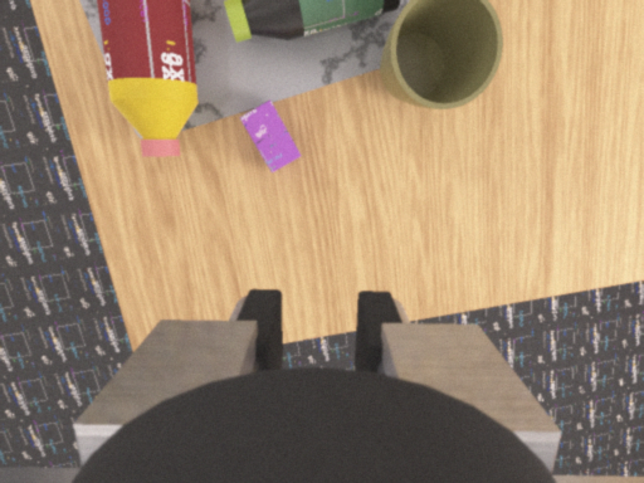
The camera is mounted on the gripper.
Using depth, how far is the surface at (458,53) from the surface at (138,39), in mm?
258 millimeters.
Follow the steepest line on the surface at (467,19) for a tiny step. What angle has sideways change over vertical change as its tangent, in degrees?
7°.
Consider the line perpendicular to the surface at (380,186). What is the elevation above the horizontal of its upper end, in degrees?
90°.
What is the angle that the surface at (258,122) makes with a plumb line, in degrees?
90°.
